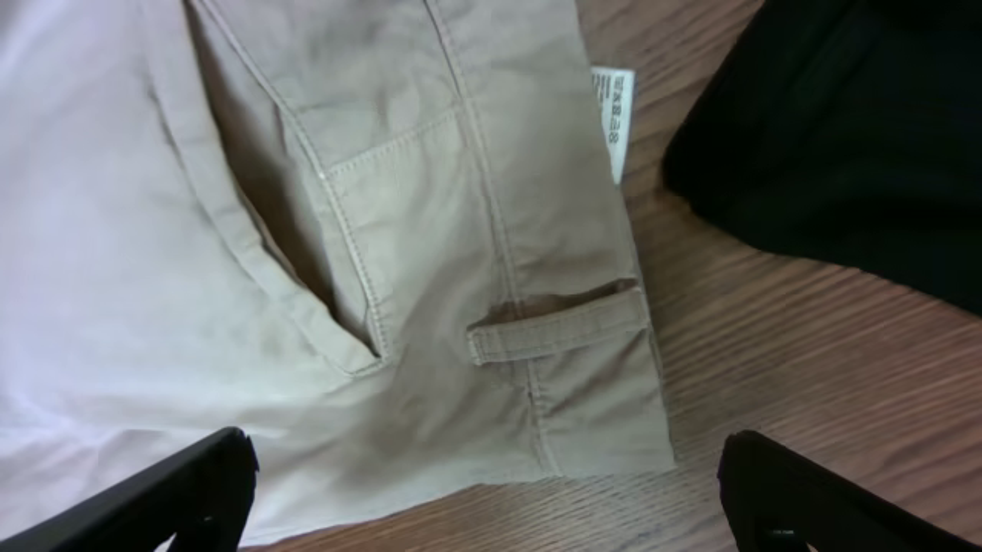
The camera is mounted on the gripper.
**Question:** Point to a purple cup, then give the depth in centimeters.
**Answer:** purple cup not found

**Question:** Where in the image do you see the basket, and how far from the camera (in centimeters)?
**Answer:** not visible

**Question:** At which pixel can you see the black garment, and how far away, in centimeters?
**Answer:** 844,138, 16.8cm

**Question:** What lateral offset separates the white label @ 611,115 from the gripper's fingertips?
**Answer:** right by 4.5cm

